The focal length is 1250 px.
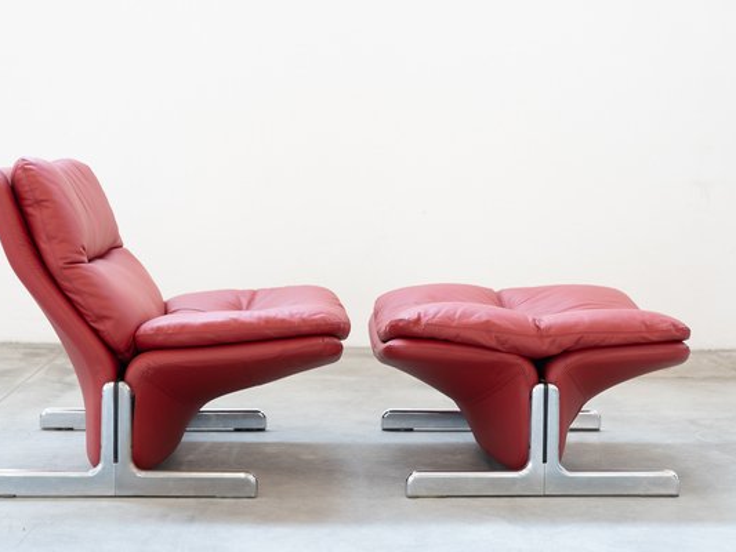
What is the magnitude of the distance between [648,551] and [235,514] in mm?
913

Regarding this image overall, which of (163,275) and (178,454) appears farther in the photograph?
(163,275)

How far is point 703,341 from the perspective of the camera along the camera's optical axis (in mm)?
5448

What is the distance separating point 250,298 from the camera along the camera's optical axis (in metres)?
3.75

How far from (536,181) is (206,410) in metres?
2.17

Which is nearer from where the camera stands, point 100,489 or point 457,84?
point 100,489

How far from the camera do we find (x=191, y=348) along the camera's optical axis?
294 cm

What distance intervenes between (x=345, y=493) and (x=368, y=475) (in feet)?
0.61

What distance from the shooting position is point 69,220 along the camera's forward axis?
290 cm

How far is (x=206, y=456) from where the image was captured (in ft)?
11.0

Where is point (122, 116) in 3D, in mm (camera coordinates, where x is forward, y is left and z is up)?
(5276, 1042, 676)

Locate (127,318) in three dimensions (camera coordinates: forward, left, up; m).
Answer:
(2.95, 0.57, -0.10)

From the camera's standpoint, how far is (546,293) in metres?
3.63

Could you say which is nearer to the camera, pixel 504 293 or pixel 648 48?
pixel 504 293

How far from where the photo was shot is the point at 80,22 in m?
5.26

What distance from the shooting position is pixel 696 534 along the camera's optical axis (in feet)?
8.96

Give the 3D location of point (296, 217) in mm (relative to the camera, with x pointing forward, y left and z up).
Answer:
(5314, 306, 250)

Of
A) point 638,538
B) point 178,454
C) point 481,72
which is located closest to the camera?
point 638,538

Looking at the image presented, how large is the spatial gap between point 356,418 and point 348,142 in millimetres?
1697

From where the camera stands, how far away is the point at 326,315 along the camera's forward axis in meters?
2.95

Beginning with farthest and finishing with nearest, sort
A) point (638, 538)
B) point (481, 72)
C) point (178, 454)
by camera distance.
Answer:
1. point (481, 72)
2. point (178, 454)
3. point (638, 538)

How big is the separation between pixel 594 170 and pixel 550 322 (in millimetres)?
2446

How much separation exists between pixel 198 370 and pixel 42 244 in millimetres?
462
